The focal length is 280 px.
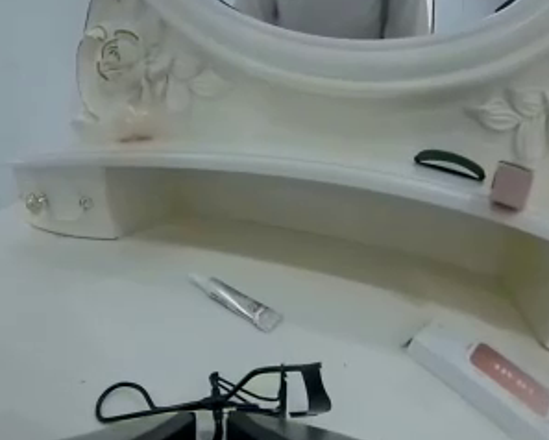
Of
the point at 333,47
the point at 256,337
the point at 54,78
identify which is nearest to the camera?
the point at 256,337

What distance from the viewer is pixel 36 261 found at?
19.7 centimetres

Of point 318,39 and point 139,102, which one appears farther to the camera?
point 139,102

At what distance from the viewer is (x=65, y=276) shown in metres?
0.182

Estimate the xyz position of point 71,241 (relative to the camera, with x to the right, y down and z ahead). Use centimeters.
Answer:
(-20.6, 1.5, 23.9)

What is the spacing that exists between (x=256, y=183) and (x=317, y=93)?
0.108m

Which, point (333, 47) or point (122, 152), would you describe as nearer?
point (122, 152)

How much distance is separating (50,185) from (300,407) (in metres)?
0.294

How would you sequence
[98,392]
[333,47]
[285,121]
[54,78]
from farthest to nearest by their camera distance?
[54,78], [285,121], [333,47], [98,392]

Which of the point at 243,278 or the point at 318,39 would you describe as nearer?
the point at 243,278

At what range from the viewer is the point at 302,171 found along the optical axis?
17.6cm

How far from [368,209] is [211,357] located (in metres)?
0.211

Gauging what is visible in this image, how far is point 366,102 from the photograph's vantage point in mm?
248

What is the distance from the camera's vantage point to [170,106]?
0.300 meters

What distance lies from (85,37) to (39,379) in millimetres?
393

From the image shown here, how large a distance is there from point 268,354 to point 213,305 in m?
0.053

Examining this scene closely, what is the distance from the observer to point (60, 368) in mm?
105

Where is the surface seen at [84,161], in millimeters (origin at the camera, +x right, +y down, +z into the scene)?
(-155, -55, 202)

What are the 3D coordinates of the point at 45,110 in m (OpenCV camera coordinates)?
(-0.393, -0.219, 0.394)

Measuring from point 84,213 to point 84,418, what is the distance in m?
0.208

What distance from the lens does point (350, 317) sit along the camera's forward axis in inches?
7.09

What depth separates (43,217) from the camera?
0.243m

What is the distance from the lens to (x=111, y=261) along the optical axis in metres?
0.211
